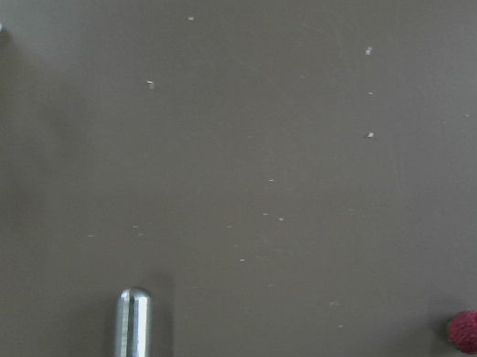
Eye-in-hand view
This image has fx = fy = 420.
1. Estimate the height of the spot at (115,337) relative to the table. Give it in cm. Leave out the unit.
0.0
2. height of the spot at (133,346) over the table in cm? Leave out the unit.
1.9
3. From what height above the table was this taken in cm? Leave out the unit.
31.8
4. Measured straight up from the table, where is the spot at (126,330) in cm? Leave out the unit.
1.7
